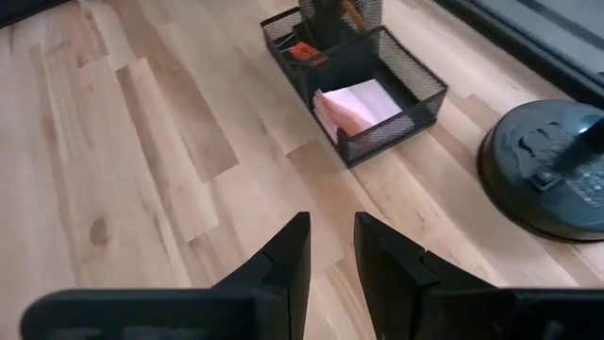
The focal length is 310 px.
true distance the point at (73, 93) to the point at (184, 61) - 0.153 m
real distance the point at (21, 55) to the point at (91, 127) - 0.221 m
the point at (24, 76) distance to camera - 0.432 m
